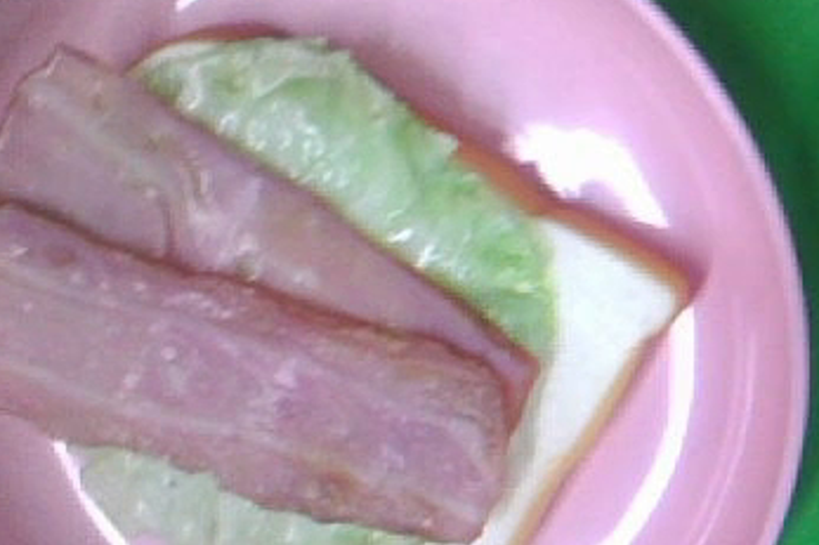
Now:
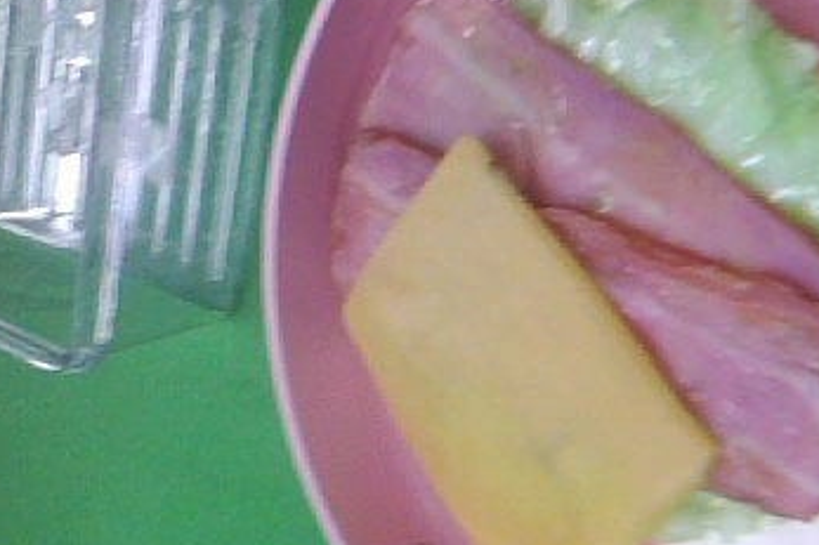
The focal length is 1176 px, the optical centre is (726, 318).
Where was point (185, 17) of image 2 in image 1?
out of view
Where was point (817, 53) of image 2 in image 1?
[454, 142]
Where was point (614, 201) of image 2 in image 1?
[263, 269]
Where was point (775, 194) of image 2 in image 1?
[421, 263]
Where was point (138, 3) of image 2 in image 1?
out of view
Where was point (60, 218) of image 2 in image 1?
out of view
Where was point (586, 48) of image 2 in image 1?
[224, 125]
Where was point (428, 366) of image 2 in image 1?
[63, 431]
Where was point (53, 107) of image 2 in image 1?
out of view
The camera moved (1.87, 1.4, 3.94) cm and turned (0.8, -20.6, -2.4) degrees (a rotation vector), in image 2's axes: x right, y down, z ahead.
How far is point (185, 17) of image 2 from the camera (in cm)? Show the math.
Same point in image 1: out of view, so can't triangulate
Estimated depth ≈ 31.4 cm
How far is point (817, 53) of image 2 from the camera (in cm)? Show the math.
Same point in image 1: (454, 142)
Lens distortion: small
With the camera's turn undone = (454, 142) rotated by (-0.8, 20.6, 2.4) degrees = (890, 159)
Shift in y = 159 - 53 = 106 px
Pixels from centre = 159 - 318 = -159 px
Depth = (focal length * move down - pixels from centre * move ahead) / shift = (1176 * 1.4 - (-159) * 3.94) / 106 = (1646.4 - (-626.46)) / 106 = 2272.86 / 106 = 21.4 cm
